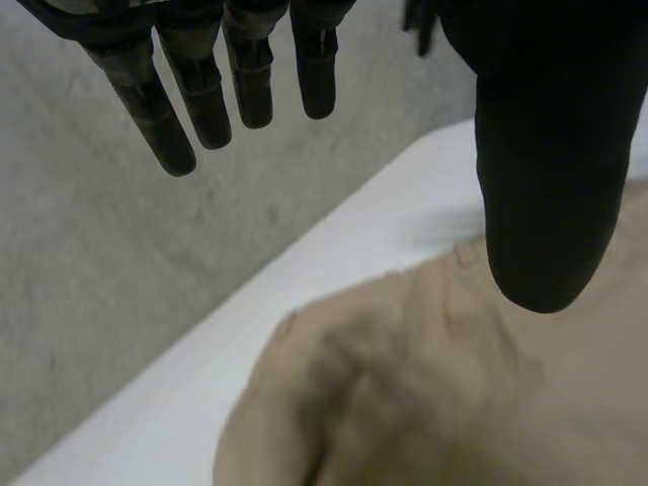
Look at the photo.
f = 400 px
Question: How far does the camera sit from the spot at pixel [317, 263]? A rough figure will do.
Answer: 67 centimeters

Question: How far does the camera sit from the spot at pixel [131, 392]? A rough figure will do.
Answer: 61 centimeters

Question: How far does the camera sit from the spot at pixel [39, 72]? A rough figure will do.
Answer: 57 centimeters

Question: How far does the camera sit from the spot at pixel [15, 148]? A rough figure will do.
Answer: 56 centimeters

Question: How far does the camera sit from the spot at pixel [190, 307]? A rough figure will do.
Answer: 69 centimeters

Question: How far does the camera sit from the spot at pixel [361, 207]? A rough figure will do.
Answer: 79 centimeters

